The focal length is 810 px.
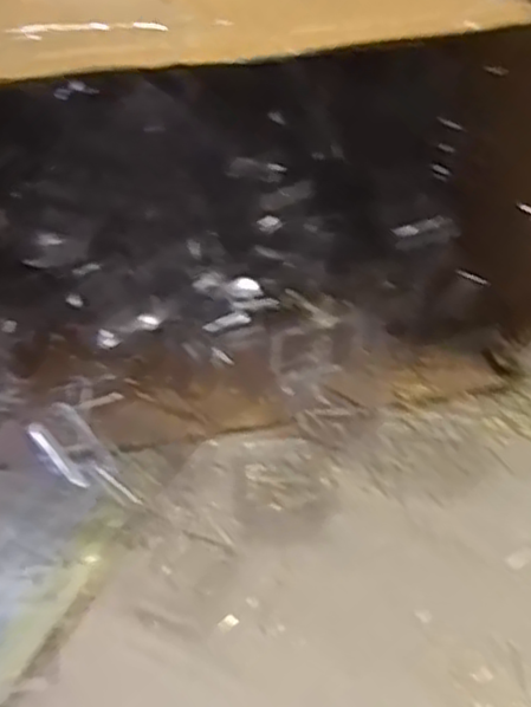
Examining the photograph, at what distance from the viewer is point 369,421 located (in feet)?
2.39

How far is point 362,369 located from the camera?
2.529ft

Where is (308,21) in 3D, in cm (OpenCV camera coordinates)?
(3.4, -24.6, 57.3)

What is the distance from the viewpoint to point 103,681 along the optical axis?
1.777ft

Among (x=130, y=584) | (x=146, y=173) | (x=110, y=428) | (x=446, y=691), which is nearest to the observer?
(x=446, y=691)

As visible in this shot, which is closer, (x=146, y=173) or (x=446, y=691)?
(x=446, y=691)

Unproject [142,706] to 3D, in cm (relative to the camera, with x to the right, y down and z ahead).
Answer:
(-7.5, 20.4, 52.9)

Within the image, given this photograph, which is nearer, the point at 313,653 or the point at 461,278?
the point at 313,653

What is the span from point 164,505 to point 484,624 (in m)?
0.23

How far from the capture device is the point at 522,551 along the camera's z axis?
61.8cm

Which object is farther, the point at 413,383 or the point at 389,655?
the point at 413,383

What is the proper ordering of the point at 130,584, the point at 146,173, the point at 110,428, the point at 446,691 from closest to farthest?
the point at 446,691 < the point at 130,584 < the point at 110,428 < the point at 146,173

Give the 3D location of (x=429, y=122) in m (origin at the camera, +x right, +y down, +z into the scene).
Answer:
(0.160, -0.225, 0.775)

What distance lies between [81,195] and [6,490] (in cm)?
28.6

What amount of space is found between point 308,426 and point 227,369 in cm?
8.9

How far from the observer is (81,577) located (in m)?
0.61

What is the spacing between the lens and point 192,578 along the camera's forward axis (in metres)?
0.61

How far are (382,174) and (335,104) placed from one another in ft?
0.31

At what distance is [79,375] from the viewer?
2.284 ft

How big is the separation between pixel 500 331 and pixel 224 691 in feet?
1.28

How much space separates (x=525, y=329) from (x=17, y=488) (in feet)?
1.49

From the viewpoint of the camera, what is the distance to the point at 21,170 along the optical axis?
0.79m

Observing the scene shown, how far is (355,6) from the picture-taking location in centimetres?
58.3
